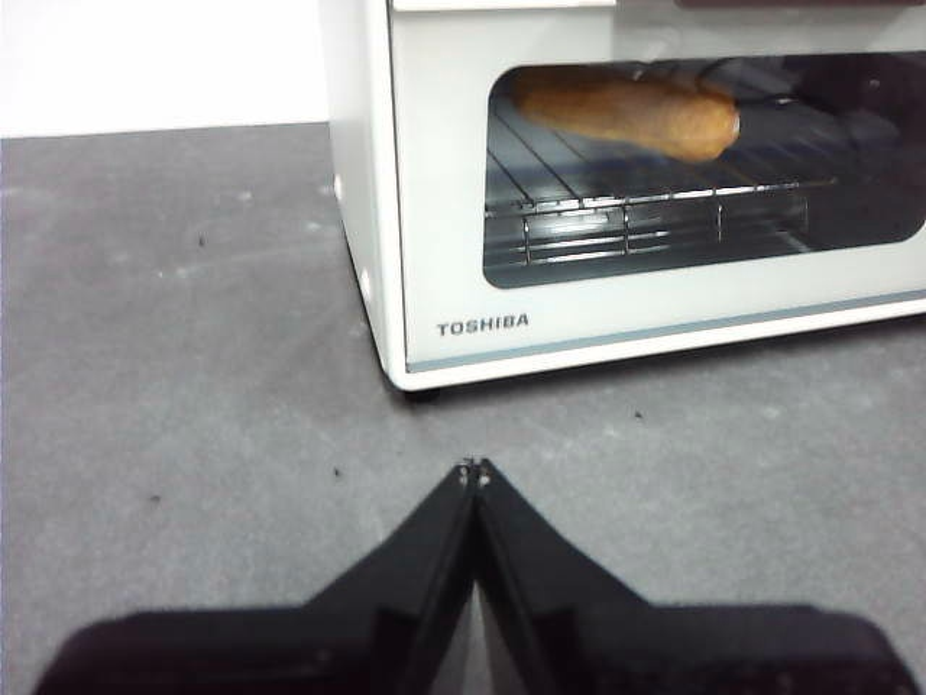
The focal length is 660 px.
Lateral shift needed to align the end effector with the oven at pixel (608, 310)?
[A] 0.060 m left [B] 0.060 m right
B
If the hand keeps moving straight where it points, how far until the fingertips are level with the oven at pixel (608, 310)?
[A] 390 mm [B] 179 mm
B
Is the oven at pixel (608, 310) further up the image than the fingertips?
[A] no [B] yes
B
